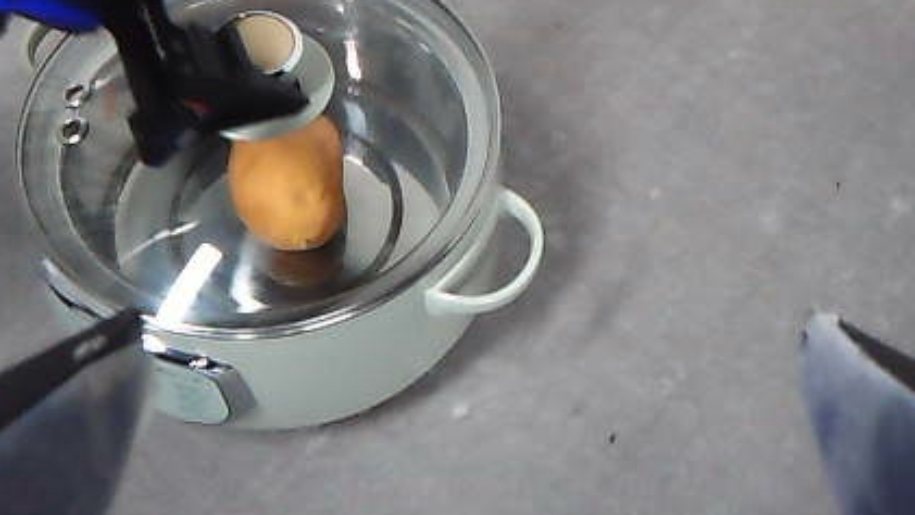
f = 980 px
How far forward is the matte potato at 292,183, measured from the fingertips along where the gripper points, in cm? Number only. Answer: 35.9
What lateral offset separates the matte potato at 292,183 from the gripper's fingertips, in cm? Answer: left by 9.8
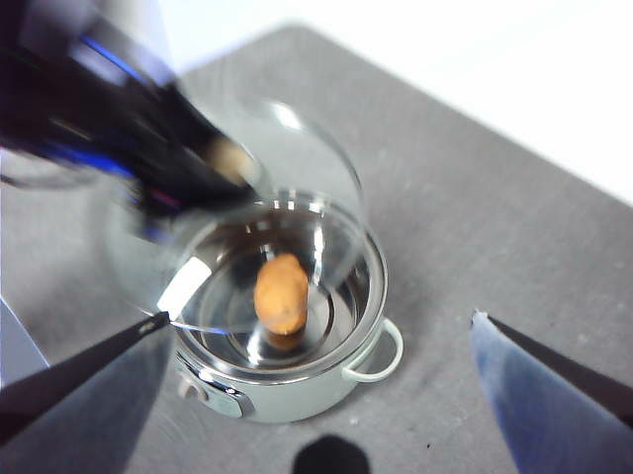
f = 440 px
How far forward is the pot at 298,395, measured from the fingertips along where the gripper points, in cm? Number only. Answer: 22.9
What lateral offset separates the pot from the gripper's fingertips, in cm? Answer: left by 2.4
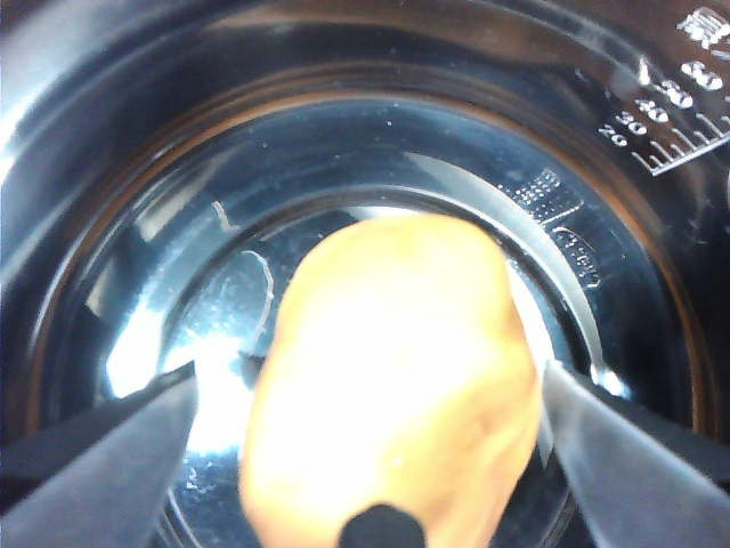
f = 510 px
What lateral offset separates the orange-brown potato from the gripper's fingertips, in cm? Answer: right by 0.4
